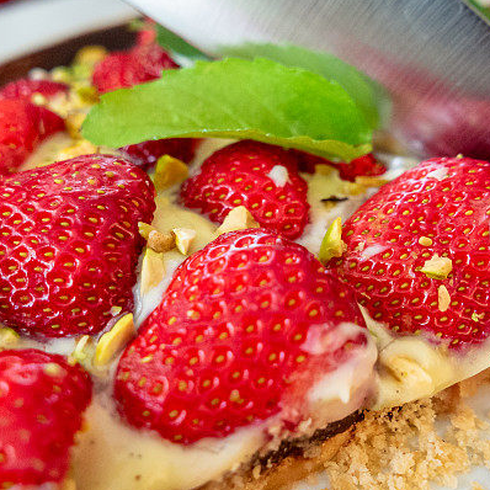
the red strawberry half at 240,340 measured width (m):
0.031
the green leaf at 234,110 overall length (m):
0.040
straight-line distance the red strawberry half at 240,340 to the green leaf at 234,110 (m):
0.040
